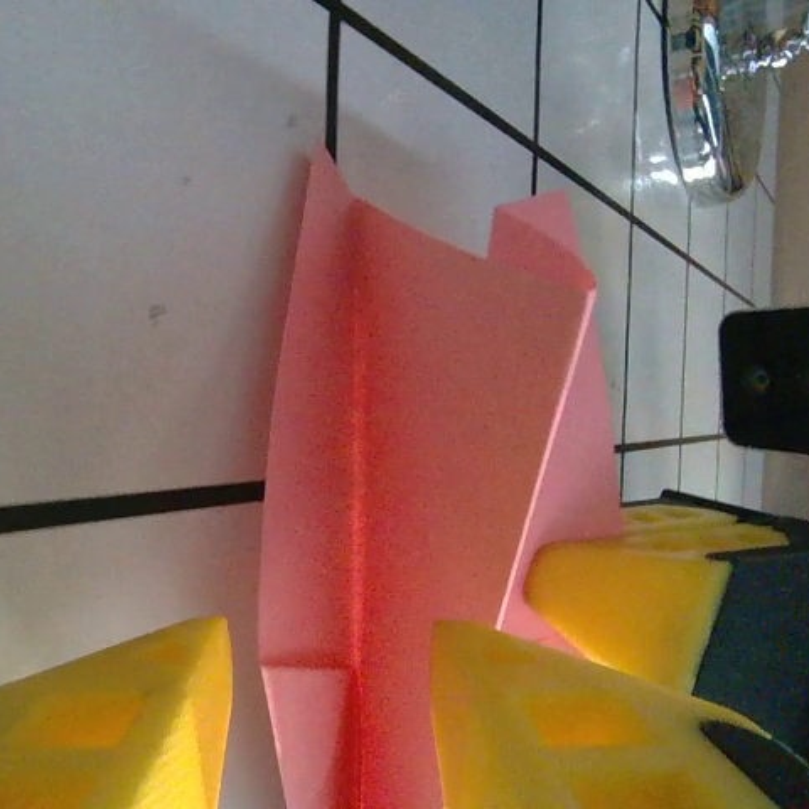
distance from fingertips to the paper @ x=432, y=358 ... 59 millimeters
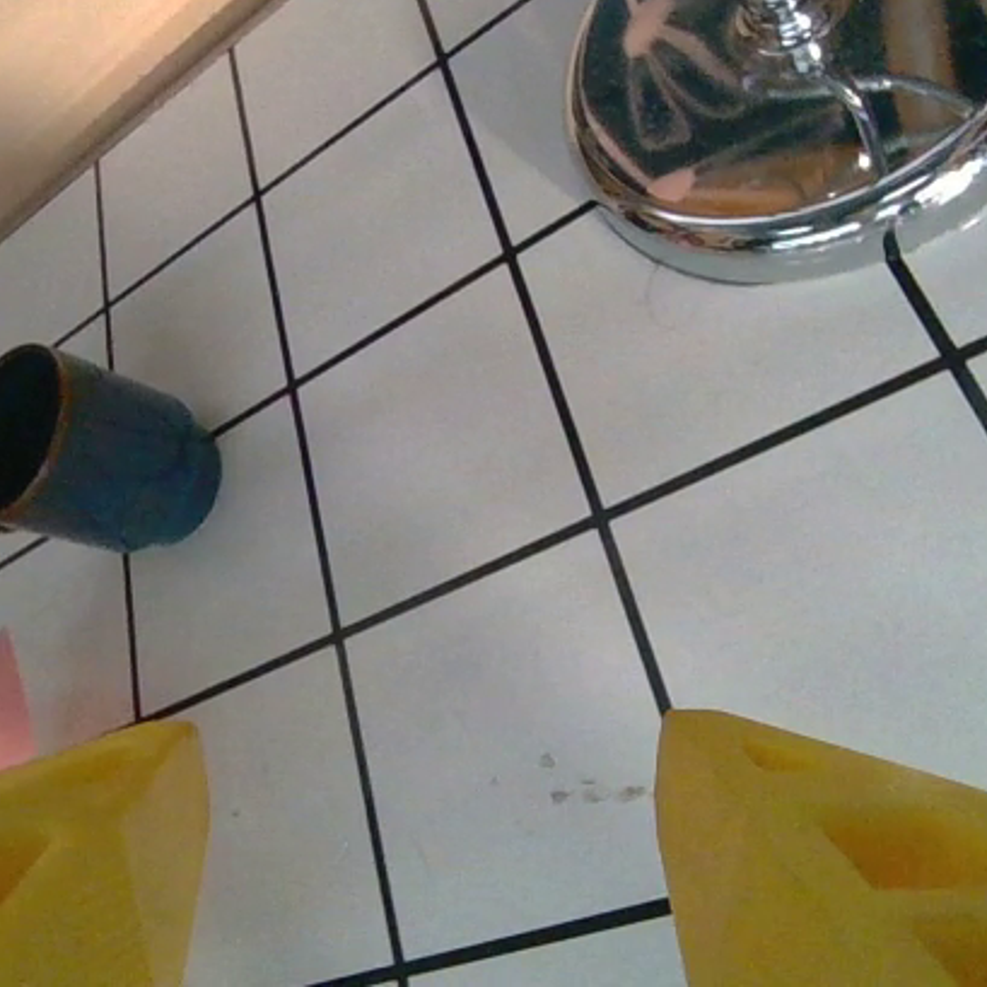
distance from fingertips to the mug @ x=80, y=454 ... 249 millimeters
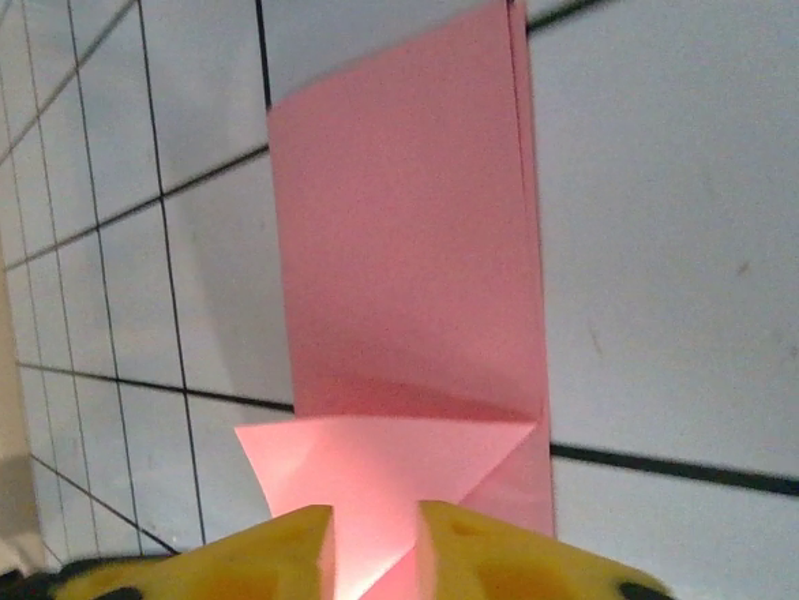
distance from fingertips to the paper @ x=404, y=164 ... 105 millimeters
